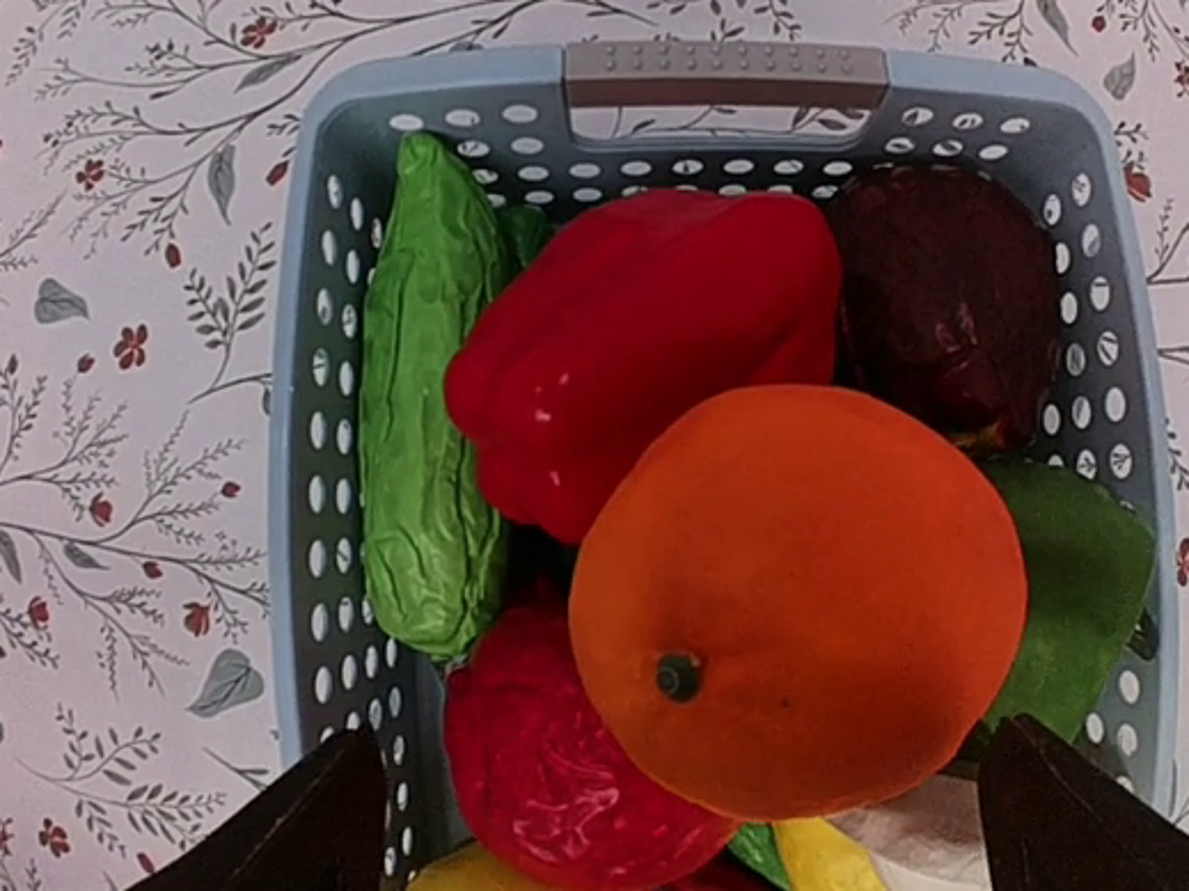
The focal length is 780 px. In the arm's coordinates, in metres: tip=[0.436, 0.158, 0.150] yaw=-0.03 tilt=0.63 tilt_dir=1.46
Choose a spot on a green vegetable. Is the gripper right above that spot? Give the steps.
Green vegetable: at (431, 532)
Going straight down, the gripper lands at: (678, 756)
Error right in the picture ≈ -0.052 m
Error up in the picture ≈ 0.031 m
Picture right, in the arm's axes = (cos(yaw), sin(yaw)) = (cos(-0.03), sin(-0.03)) = (1.000, -0.030)
Picture up, in the arm's axes = (-sin(yaw), cos(yaw)) = (0.030, 1.000)
Move = error right * picture right + error up * picture up = -0.052 * (1.000, -0.030) + 0.031 * (0.030, 1.000) = (-0.051, 0.033) m
Goal = tip + move = (0.436, 0.158) + (-0.051, 0.033) = (0.385, 0.191) m
Distance to move = sqrt((-0.051)^2 + 0.033^2) = 0.061 m
Lined up (within 0.02 m)? 0.061 >= 0.02, so no
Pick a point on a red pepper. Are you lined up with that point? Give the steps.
Red pepper: at (672, 298)
Going straight down, the gripper lands at: (678, 756)
Error right in the picture ≈ 0.003 m
Error up in the picture ≈ 0.077 m
Picture right, in the arm's axes = (cos(yaw), sin(yaw)) = (cos(-0.03), sin(-0.03)) = (1.000, -0.030)
Picture up, in the arm's axes = (-sin(yaw), cos(yaw)) = (0.030, 1.000)
Move = error right * picture right + error up * picture up = 0.003 * (1.000, -0.030) + 0.077 * (0.030, 1.000) = (0.005, 0.077) m
Goal = tip + move = (0.436, 0.158) + (0.005, 0.077) = (0.441, 0.235) m
Distance to move = sqrt(0.005^2 + 0.077^2) = 0.077 m
Lined up (within 0.02 m)? 0.077 >= 0.02, so no
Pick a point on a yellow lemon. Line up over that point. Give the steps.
Yellow lemon: at (468, 887)
Going straight down, the gripper lands at: (678, 756)
Error right in the picture ≈ -0.049 m
Error up in the picture ≈ -0.062 m
Picture right, in the arm's axes = (cos(yaw), sin(yaw)) = (cos(-0.03), sin(-0.03)) = (1.000, -0.030)
Picture up, in the arm's axes = (-sin(yaw), cos(yaw)) = (0.030, 1.000)
Move = error right * picture right + error up * picture up = -0.049 * (1.000, -0.030) + (-0.062) * (0.030, 1.000) = (-0.051, -0.061) m
Goal = tip + move = (0.436, 0.158) + (-0.051, -0.061) = (0.385, 0.097) m
Distance to move = sqrt((-0.051)^2 + (-0.061)^2) = 0.080 m
Lined up to begin with (within 0.02 m)? 0.080 >= 0.02, so no
